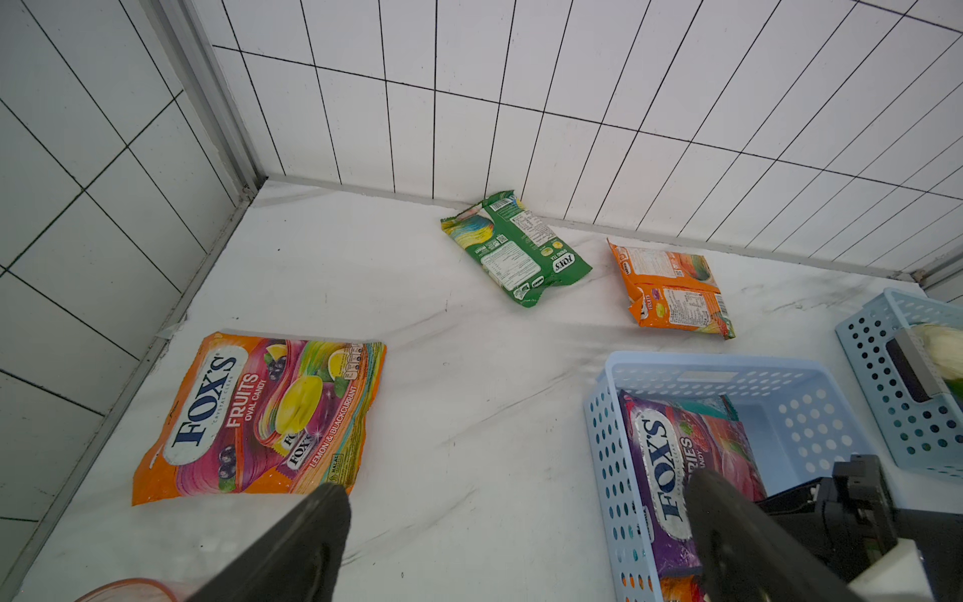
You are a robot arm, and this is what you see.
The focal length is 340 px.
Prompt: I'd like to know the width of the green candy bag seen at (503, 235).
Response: approx. 158 mm

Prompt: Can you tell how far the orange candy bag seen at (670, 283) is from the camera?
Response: approx. 460 mm

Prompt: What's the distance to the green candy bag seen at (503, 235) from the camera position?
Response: approx. 458 mm

